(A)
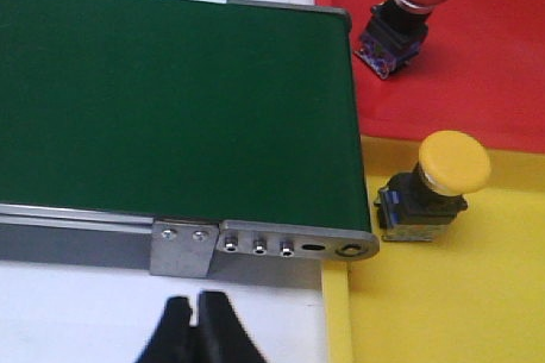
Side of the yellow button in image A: right.
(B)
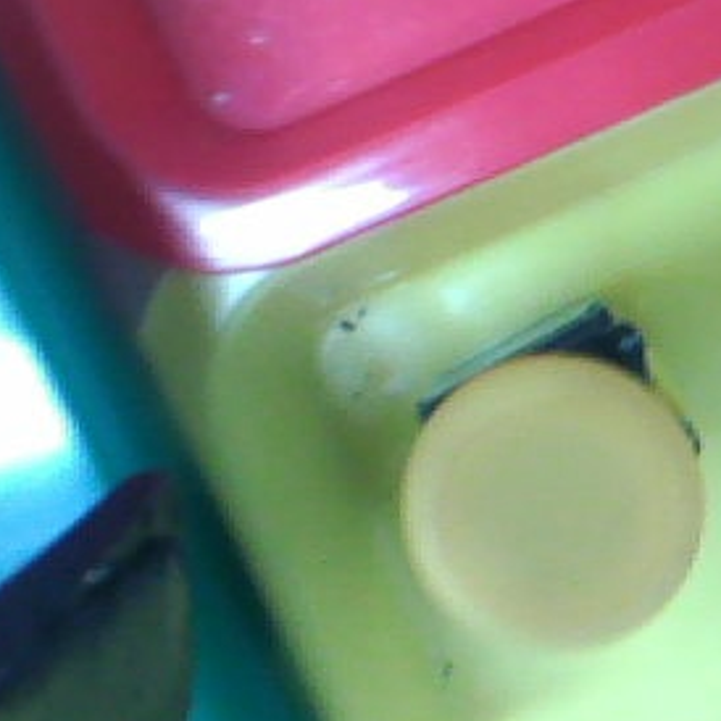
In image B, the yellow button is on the right.
